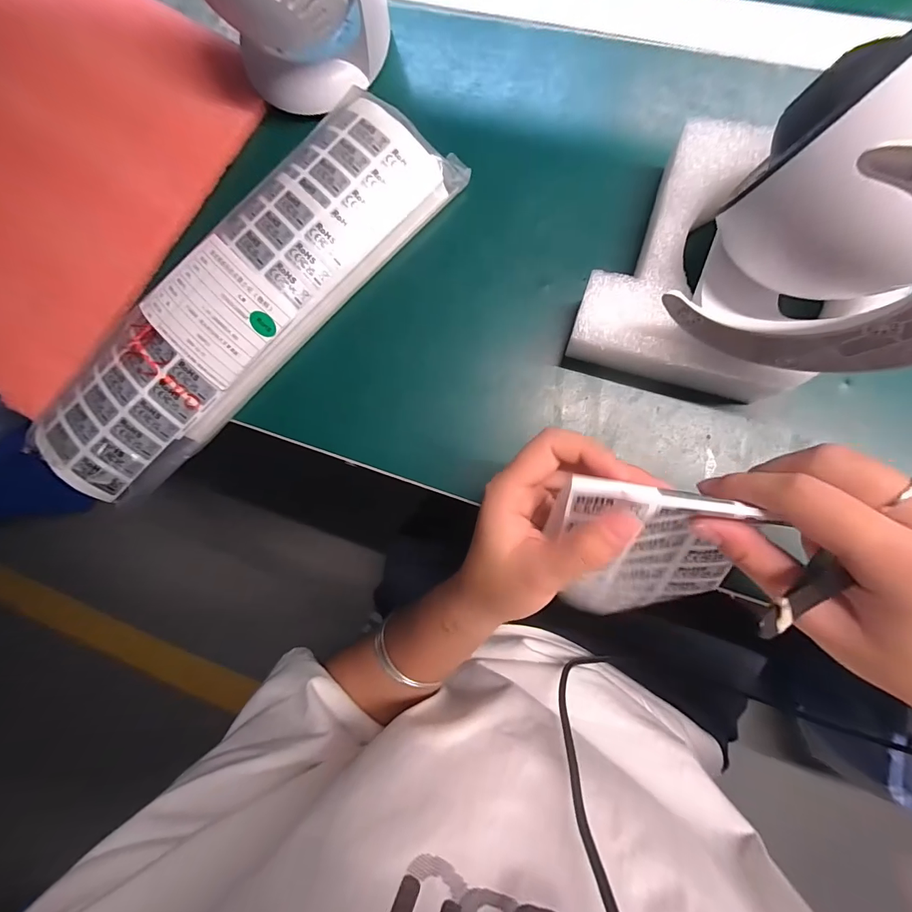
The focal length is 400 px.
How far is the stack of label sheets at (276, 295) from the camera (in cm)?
28.2
